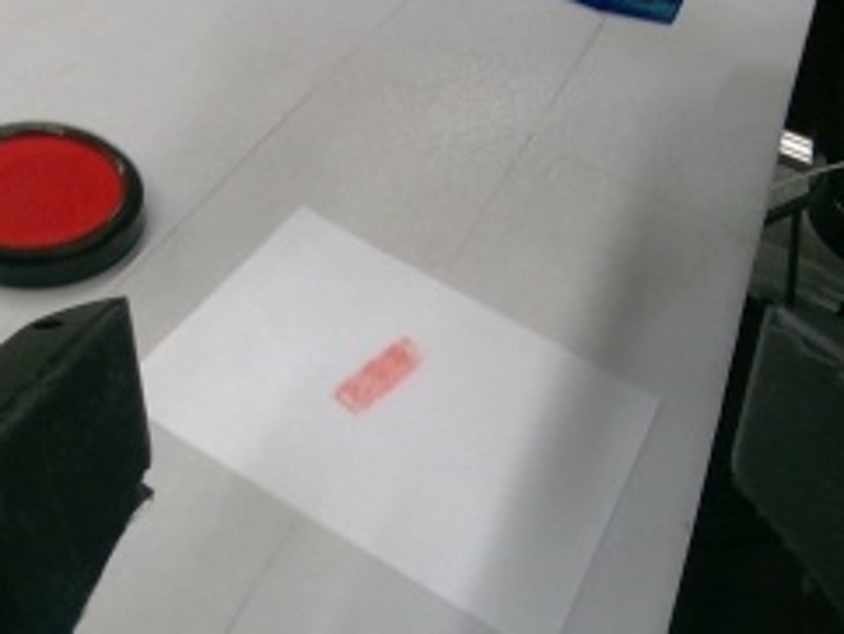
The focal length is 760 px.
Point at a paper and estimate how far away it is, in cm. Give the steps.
Location: (436, 432)
Edge pixels: (205, 302), (600, 528)
Size in pixels = sqrt((600 - 205)^2 + (528 - 302)^2) = 455 px
Physical size: about 14.6 cm
Depth = focal length * physical size / size in pixels = 760 * 14.6 / 455 = 24.4 cm
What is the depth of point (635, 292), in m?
0.29
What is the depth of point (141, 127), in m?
0.29
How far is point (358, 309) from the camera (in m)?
0.26
